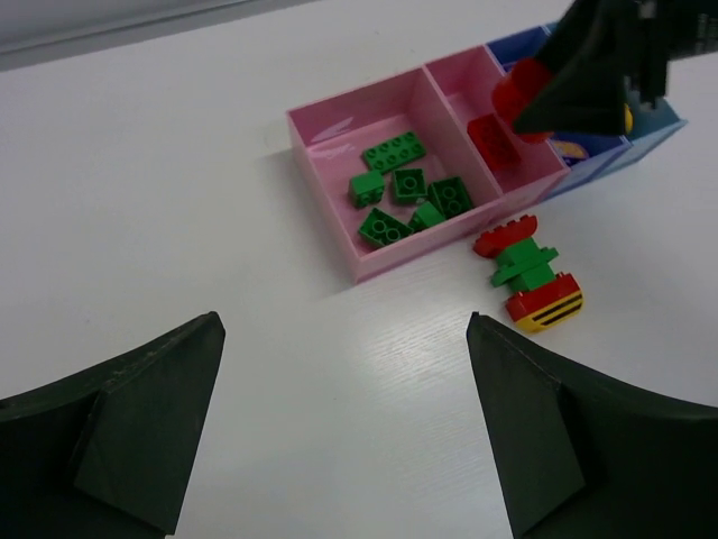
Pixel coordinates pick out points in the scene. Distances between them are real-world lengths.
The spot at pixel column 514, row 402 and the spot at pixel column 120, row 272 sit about 0.420 metres from each other.
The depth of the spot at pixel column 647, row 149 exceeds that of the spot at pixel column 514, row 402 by 0.372 metres.
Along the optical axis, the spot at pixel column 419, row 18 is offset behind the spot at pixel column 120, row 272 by 0.131 metres.
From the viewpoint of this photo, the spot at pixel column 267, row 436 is 0.388 metres away.
